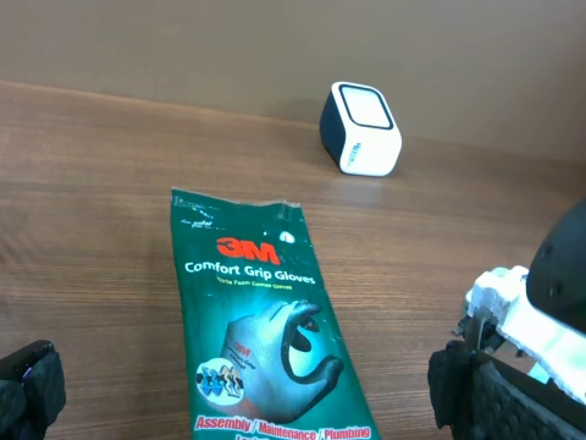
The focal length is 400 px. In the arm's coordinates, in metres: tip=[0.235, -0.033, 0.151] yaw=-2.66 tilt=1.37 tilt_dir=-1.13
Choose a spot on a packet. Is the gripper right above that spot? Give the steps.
Packet: at (274, 384)
Spot straight below the gripper: below the image
Offset right in the image ≈ 0.047 m
Offset up in the image ≈ 0.079 m
Image right, in the arm's axes = (cos(yaw), sin(yaw)) = (cos(-2.66), sin(-2.66)) = (-0.886, -0.463)
Image up, in the arm's axes = (-sin(yaw), cos(yaw)) = (0.463, -0.886)
Move = offset right * image right + offset up * image up = 0.047 * (-0.886, -0.463) + 0.079 * (0.463, -0.886) = (-0.005, -0.092) m
Target = tip + move = (0.235, -0.033) + (-0.005, -0.092) = (0.230, -0.125) m
Length of the move = sqrt((-0.005)^2 + (-0.092)^2) = 0.092 m
Lined up (within 0.02 m)? 0.092 >= 0.02, so no
